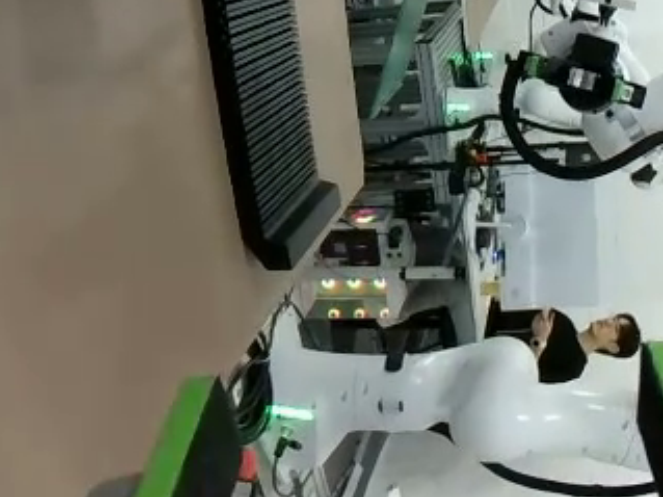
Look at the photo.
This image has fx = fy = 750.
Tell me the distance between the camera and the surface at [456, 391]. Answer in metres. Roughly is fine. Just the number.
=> 1.0
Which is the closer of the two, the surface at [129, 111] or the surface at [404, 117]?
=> surface at [129, 111]
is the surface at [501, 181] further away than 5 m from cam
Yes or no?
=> No
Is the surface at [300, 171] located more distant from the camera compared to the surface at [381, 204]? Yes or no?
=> No
